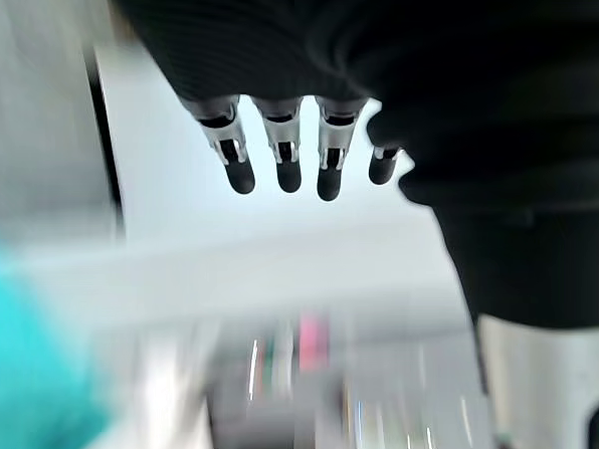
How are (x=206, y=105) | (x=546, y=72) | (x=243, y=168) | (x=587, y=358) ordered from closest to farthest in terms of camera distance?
(x=546, y=72)
(x=587, y=358)
(x=206, y=105)
(x=243, y=168)

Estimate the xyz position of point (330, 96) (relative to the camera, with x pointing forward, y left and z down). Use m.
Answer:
(0.090, -0.009, -0.038)

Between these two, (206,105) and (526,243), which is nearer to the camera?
(526,243)

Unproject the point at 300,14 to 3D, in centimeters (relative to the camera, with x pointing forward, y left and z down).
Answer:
(6.0, 0.0, -4.1)

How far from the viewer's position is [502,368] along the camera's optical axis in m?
0.082

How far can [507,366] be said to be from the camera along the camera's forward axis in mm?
81

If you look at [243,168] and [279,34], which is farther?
[243,168]

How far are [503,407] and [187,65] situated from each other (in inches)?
5.02

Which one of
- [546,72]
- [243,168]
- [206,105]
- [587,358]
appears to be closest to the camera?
[546,72]

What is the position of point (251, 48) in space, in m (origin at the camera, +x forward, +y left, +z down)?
(0.071, 0.011, -0.040)

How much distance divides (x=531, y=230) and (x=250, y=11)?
2.88 inches

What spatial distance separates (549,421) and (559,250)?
5.3 cm

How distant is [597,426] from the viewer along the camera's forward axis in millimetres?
86

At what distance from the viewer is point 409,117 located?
0.208 feet

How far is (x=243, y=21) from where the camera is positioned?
6.4 cm

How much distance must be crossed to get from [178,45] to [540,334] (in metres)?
0.110

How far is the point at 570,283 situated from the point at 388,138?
50mm

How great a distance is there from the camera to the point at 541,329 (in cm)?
7.2

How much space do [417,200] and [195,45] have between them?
6.4cm

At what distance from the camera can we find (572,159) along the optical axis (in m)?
0.053

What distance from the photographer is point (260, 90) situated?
0.085 metres

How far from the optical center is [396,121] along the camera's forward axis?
0.066 metres

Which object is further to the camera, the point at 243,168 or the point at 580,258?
the point at 243,168
